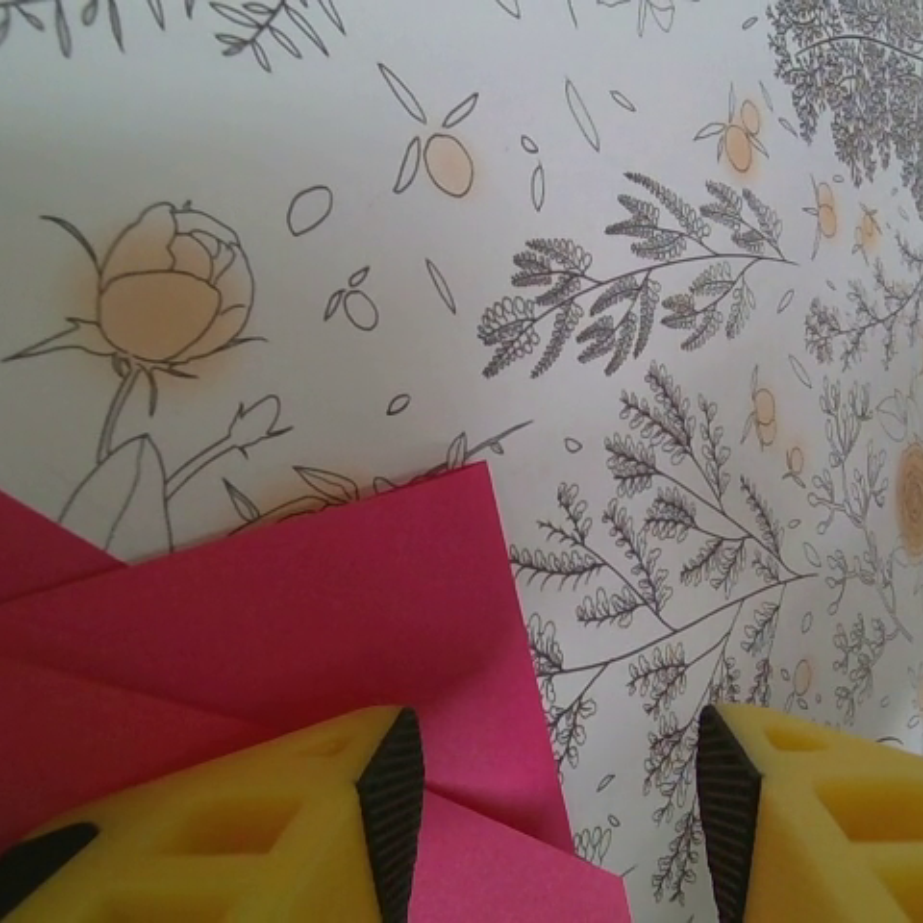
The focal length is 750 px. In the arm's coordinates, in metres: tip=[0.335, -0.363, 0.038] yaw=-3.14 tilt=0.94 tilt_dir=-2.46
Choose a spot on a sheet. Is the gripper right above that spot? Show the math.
Sheet: pixel (720, 268)
Where the gripper would land: (458, 710)
Offset right in the image ≈ 0.074 m
Offset up in the image ≈ 0.083 m
Image right, in the arm's axes = (cos(yaw), sin(yaw)) = (cos(-3.14), sin(-3.14)) = (-1.000, -0.002)
Image up, in the arm's axes = (-sin(yaw), cos(yaw)) = (0.002, -1.000)
Move = offset right × image right + offset up × image up = 0.074 × (-1.000, -0.002) + 0.083 × (0.002, -1.000) = (-0.074, -0.083) m
New position = tip + move = (0.335, -0.363) + (-0.074, -0.083) = (0.261, -0.446) m
Distance to move = √((-0.074)² + (-0.083)²) = 0.111 m
Lined up (within 0.02 m)? 0.111 ≥ 0.02, so no
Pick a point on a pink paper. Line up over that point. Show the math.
Pink paper: pixel (254, 625)
Where the gripper would land: (458, 710)
Offset right in the image ≈ -0.030 m
Offset up in the image ≈ 0.016 m
Image right, in the arm's axes = (cos(yaw), sin(yaw)) = (cos(-3.14), sin(-3.14)) = (-1.000, -0.002)
Image up, in the arm's axes = (-sin(yaw), cos(yaw)) = (0.002, -1.000)
Move = offset right × image right + offset up × image up = -0.030 × (-1.000, -0.002) + 0.016 × (0.002, -1.000) = (0.030, -0.016) m
New position = tip + move = (0.335, -0.363) + (0.030, -0.016) = (0.365, -0.379) m
Distance to move = √(0.030² + (-0.016)²) = 0.034 m
Lined up before the move (within 0.02 m)? 0.034 ≥ 0.02, so no
